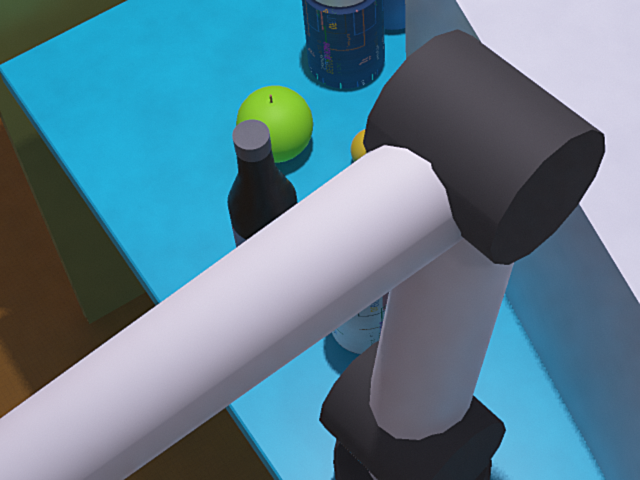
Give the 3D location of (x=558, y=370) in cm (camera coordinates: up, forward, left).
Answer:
(-11.3, 118.1, -20.7)

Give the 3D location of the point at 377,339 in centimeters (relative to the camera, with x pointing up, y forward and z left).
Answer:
(-8.8, 120.9, -5.1)

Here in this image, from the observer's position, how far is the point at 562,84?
1044 millimetres

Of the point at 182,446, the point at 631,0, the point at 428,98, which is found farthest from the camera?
the point at 182,446

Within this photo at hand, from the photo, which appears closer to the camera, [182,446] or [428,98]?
[428,98]

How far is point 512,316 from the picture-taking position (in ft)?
4.092

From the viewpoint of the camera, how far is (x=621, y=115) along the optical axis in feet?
3.361

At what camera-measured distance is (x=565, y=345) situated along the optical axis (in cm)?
113.6

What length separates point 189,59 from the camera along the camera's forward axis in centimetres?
143.4

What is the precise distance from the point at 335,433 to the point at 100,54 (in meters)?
0.559

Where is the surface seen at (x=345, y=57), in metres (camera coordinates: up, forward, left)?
(0.181, 1.352, -0.025)

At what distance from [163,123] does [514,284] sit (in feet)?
1.338

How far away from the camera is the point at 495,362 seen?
1223mm

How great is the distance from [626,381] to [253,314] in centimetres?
33.9

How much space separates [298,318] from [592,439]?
426 millimetres

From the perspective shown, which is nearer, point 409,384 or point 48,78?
point 409,384

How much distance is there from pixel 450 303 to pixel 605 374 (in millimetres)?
217

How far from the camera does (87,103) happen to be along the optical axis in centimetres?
141.1

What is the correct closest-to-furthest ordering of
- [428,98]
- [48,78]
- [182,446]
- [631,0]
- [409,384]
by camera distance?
[428,98], [409,384], [631,0], [48,78], [182,446]

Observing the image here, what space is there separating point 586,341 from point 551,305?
6.4 cm

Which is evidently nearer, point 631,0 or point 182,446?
point 631,0

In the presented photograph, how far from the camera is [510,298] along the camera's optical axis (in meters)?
1.248

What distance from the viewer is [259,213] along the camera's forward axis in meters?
1.140
